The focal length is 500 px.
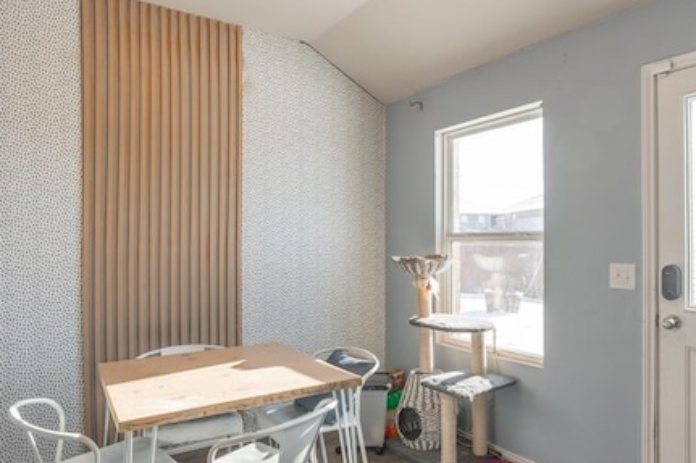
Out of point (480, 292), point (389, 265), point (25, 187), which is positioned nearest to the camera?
point (25, 187)

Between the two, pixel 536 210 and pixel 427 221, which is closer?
pixel 536 210

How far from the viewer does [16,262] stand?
2.69 m

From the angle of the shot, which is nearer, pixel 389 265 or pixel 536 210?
pixel 536 210

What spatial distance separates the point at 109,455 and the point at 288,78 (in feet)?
8.26

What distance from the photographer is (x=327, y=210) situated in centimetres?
368

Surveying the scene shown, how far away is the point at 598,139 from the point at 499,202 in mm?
780

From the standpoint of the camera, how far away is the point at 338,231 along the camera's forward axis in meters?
3.74

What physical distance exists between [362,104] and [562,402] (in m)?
2.51

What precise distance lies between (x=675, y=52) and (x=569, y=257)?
3.51 ft

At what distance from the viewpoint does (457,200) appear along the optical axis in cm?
347

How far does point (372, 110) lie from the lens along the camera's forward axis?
3930 millimetres

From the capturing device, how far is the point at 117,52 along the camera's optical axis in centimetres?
294

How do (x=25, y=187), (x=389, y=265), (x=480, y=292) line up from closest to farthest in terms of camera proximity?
(x=25, y=187), (x=480, y=292), (x=389, y=265)

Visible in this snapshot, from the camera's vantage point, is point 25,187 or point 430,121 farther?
point 430,121

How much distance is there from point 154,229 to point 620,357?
262 cm

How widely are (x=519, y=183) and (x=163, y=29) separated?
2.32m

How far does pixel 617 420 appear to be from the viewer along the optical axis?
7.66 feet

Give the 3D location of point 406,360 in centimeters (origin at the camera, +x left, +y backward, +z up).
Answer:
(-45, -373, -97)

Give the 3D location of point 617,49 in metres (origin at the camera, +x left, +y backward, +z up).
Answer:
(-1.31, -2.36, 0.89)

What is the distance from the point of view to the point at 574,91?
2.55 metres

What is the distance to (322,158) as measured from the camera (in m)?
3.66

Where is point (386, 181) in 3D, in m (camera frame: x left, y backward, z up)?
(-0.32, -3.97, 0.40)
